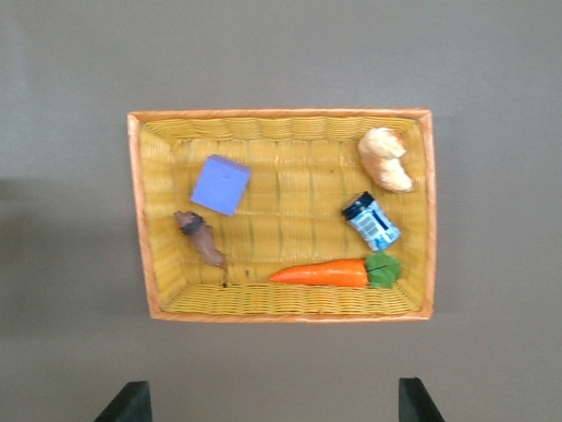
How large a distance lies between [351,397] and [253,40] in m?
0.554

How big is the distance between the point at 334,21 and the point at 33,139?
47.0 centimetres

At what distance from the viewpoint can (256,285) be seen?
2.074 feet

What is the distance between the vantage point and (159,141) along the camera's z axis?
59.6 centimetres

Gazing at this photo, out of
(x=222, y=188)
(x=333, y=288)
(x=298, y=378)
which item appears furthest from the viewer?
(x=298, y=378)

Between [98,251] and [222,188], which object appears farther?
[98,251]

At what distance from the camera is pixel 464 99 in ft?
1.929

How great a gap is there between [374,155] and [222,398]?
0.444m

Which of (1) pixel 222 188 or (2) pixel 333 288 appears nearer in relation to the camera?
(1) pixel 222 188

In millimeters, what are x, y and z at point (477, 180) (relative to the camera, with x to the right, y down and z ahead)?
(285, -44, 598)

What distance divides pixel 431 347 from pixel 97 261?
531 mm

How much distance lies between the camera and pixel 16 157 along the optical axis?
64.9cm

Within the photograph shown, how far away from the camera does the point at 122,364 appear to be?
26.36 inches

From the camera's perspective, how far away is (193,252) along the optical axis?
0.631 metres

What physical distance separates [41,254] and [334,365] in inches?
19.03

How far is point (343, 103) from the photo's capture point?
603mm

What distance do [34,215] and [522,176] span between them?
2.387 feet

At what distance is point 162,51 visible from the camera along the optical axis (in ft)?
2.021

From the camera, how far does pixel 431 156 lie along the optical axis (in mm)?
540

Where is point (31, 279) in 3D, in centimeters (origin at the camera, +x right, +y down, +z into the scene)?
(-38.7, 10.7, 66.7)

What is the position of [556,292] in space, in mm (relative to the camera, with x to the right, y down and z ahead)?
(415, 123, 604)

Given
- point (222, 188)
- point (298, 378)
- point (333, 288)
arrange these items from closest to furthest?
point (222, 188) < point (333, 288) < point (298, 378)
